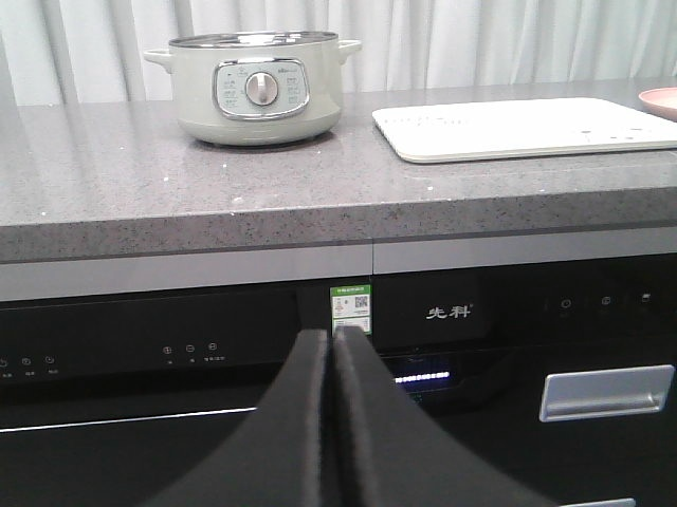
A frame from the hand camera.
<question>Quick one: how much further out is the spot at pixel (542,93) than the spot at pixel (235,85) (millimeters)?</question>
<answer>368mm</answer>
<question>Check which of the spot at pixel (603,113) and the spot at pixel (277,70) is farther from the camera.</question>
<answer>The spot at pixel (603,113)</answer>
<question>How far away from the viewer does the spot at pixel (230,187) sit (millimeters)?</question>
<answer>574mm</answer>
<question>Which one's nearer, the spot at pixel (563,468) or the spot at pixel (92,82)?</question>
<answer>The spot at pixel (563,468)</answer>
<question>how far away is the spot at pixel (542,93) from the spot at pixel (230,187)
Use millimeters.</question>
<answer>713mm</answer>
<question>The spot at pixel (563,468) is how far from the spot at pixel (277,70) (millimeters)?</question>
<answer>644mm</answer>
